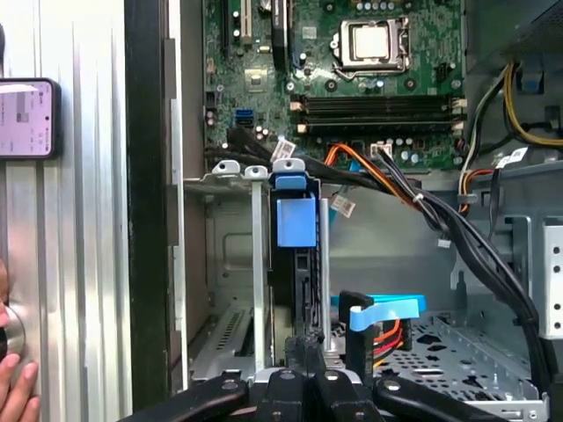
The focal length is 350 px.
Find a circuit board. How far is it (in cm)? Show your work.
Location: (244, 83)
Opposite edges: (206, 84), (462, 84)
Span in pixels = 462 - 206 = 256 px
Physical span ~ 24.4 cm
Distance = focal length * physical span / span in pixels = 350 * 24.4 / 256 = 33.4 cm
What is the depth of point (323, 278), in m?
0.20
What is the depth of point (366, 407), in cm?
9.1
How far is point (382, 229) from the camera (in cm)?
34.9
